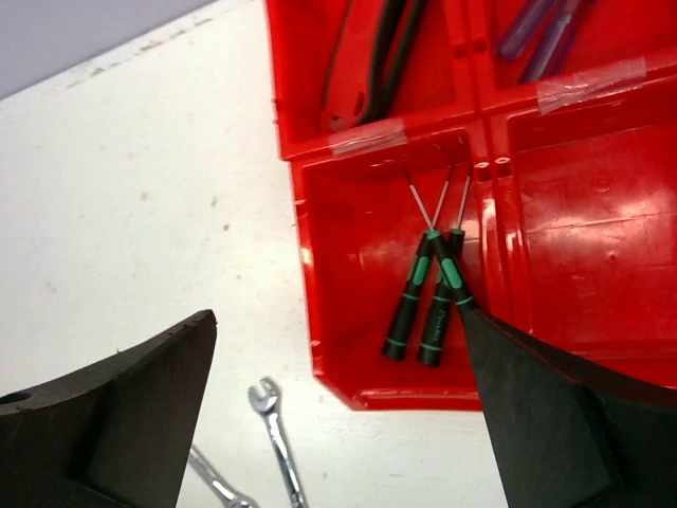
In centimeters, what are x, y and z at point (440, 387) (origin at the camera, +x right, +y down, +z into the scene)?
(6.2, 8.3, 26.4)

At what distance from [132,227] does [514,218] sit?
1.223 feet

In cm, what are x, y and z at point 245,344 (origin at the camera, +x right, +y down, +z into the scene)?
(-8.8, 7.9, 37.5)

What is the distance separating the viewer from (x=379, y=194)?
31.7 cm

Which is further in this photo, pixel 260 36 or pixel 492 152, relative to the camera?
pixel 260 36

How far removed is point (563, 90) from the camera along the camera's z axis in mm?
197

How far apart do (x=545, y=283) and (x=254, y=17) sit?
0.324 meters

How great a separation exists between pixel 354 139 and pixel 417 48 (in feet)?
0.359

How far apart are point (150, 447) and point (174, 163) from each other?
1.159ft

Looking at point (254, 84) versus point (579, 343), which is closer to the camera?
point (579, 343)

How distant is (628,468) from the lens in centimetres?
6.5

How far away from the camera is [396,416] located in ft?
1.054

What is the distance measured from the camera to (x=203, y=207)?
39.0 cm

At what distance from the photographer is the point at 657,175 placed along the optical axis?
24.9cm

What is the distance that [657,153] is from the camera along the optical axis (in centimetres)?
24.9

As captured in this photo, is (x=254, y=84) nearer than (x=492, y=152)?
No

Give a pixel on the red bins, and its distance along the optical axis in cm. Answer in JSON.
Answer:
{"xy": [302, 243], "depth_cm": 26.1}

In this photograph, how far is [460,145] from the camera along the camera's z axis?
0.245 m
